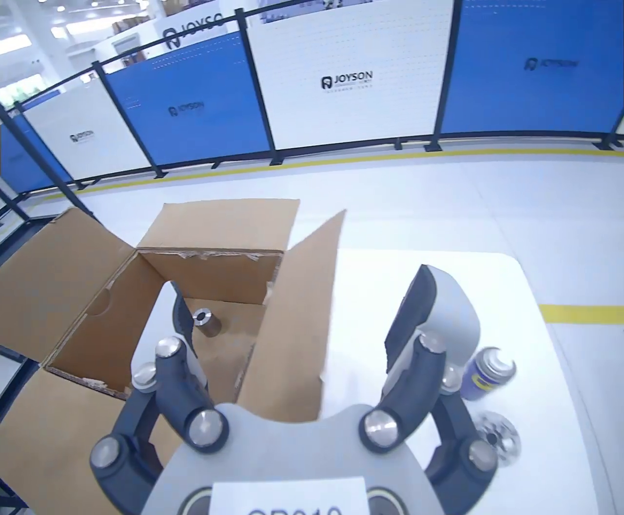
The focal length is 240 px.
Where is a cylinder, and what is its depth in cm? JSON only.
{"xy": [208, 322], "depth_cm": 43.2}
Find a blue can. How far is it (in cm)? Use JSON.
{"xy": [482, 376], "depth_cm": 27.4}
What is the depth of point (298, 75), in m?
1.871
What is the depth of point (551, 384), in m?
0.308
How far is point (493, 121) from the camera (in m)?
1.871
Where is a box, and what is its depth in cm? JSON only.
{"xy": [73, 272], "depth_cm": 35.2}
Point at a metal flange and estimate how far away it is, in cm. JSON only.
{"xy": [497, 434], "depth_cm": 25.2}
